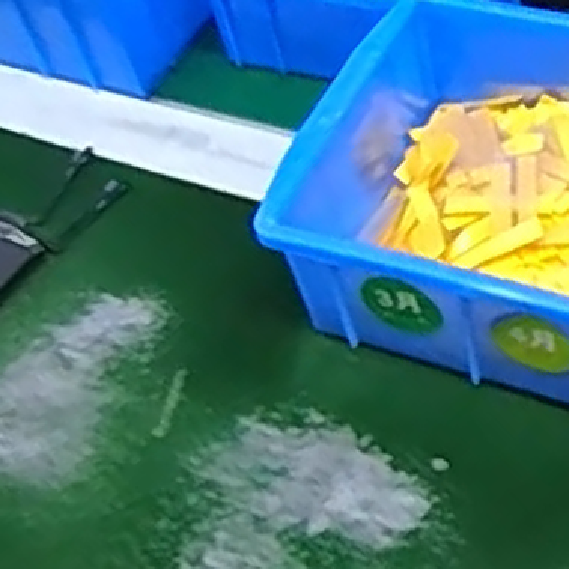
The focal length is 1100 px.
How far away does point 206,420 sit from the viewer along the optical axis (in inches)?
15.41

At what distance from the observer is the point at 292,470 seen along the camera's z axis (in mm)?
373

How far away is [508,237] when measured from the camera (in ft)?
1.242

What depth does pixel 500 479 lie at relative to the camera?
1.163ft

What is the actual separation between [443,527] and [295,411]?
0.069 m

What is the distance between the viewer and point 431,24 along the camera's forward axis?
425 mm

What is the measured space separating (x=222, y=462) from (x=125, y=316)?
82mm

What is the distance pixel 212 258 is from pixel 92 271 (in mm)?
49

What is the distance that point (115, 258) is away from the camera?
45.1cm

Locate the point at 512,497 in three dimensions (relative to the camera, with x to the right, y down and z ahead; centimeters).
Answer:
(7.4, 6.9, 34.9)

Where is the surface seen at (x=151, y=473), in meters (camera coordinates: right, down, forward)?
(-0.044, 0.064, 0.379)

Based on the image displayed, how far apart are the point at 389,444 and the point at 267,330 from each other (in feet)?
0.230

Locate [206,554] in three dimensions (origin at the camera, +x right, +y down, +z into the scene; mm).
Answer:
(-24, 87, 360)

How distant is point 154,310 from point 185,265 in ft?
0.079

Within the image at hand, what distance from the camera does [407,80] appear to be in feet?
1.397

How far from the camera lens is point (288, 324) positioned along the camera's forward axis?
1.352 ft

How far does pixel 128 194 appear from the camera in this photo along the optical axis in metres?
0.473
